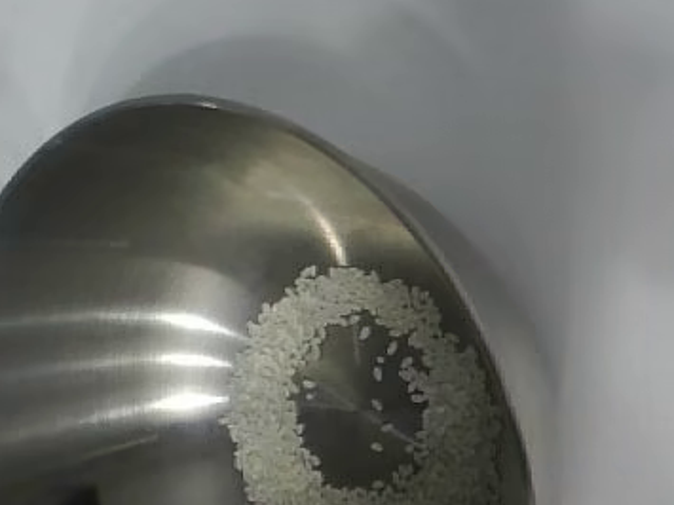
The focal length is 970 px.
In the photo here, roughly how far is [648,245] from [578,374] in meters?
0.04

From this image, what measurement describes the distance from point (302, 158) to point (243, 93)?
6.2 centimetres

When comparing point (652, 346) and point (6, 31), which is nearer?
point (652, 346)

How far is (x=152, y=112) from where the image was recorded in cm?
25.4

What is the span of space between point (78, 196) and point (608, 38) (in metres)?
0.15

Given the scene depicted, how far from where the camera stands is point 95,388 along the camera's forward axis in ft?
1.04

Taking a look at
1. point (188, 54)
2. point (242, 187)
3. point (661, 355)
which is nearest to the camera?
point (661, 355)

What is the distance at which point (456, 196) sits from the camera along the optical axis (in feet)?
0.98

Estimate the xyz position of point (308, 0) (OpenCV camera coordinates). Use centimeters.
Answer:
(-0.9, -8.3, 32.8)

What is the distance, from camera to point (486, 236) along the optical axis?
0.967 feet

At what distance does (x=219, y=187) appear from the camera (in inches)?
11.98

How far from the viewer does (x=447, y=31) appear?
11.87 inches

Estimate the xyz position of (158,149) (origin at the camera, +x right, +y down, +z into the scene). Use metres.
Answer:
(-0.049, -0.028, 0.276)

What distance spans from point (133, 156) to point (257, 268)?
0.07 m

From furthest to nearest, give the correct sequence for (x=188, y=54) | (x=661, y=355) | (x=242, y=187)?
(x=188, y=54)
(x=242, y=187)
(x=661, y=355)

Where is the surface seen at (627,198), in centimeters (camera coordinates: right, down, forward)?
(8.2, -1.5, 27.1)

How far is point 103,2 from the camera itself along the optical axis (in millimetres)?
376

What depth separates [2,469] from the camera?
0.982 feet

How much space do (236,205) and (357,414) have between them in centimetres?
7.7

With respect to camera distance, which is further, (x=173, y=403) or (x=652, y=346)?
(x=173, y=403)

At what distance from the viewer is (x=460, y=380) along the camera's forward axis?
11.56 inches

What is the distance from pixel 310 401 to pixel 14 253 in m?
0.10

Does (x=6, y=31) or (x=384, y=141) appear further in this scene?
(x=6, y=31)
